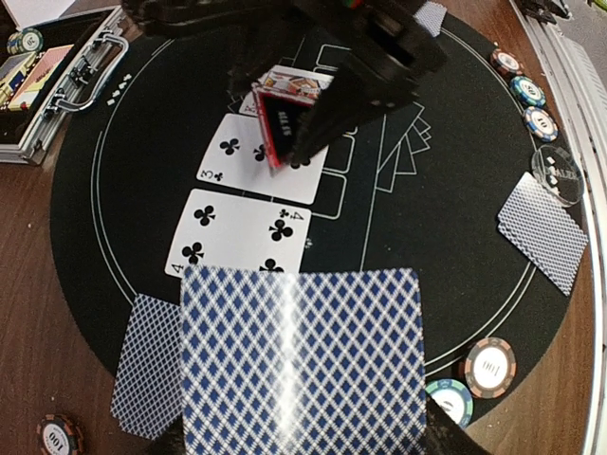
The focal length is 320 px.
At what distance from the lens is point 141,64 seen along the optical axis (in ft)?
0.835

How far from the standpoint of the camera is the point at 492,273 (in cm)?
19.6

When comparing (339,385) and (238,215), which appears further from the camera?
(238,215)

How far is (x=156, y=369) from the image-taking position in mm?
168

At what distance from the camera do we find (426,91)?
248 mm

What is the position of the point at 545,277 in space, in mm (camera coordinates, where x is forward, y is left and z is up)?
(196, -177, -30)

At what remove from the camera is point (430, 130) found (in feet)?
0.766

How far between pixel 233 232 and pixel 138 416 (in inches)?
5.32

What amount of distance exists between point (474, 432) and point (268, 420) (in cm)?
17.8

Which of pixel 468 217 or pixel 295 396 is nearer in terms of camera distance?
pixel 295 396

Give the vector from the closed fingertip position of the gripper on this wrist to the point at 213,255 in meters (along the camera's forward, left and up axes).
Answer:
(0.102, 0.063, 0.041)

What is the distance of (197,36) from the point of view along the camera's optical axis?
0.879 ft

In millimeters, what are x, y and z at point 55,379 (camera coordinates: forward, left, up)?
(163, 185, -103)

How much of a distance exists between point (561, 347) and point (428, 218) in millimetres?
148

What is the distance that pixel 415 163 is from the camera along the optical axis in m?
0.222

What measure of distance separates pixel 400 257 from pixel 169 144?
0.188 metres

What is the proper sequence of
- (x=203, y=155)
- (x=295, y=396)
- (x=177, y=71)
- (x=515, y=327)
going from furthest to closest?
(x=177, y=71) > (x=203, y=155) > (x=515, y=327) > (x=295, y=396)

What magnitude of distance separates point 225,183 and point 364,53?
135 mm

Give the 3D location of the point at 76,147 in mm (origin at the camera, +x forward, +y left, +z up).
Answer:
(222, 208, 79)

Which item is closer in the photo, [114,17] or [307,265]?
[307,265]

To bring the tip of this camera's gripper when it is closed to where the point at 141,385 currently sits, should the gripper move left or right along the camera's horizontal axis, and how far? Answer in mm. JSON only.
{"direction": "left", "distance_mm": 106}

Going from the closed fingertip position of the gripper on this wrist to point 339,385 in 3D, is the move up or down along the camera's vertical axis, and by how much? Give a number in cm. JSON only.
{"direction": "up", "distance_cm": 2.0}

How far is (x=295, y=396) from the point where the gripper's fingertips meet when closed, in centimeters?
3.5

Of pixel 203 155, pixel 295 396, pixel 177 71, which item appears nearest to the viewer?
pixel 295 396

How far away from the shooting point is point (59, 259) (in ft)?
0.623

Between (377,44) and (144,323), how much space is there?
19.7cm

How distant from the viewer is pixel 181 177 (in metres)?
0.213
